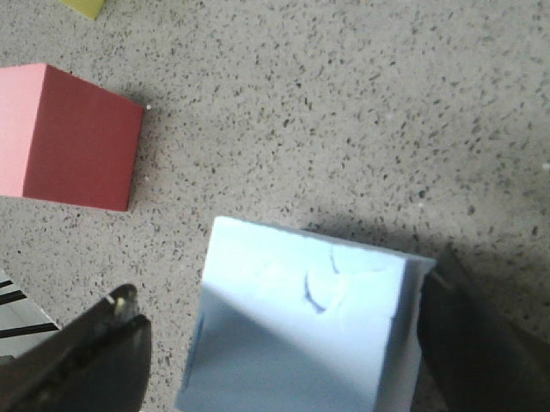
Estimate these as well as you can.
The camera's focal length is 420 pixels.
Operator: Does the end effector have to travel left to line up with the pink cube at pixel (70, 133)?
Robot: Yes
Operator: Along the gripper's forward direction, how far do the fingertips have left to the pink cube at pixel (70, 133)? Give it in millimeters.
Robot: 100 mm more.
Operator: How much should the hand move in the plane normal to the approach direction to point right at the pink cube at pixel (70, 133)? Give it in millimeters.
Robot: Go 99 mm to the left and 28 mm up.
